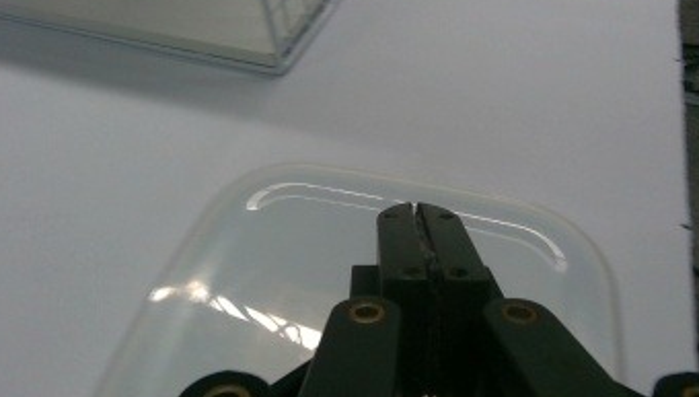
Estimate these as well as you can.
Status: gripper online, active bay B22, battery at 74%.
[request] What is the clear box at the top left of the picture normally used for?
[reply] A box like that is normally used for holding or storing things.
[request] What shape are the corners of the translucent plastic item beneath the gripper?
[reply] Its corners are rounded.
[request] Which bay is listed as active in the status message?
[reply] Bay B22.
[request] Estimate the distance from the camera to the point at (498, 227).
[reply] 20.9 centimetres
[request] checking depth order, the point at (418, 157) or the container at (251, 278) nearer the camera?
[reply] the container at (251, 278)
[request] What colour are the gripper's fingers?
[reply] The gripper's fingers are black.
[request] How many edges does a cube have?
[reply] Twelve edges.
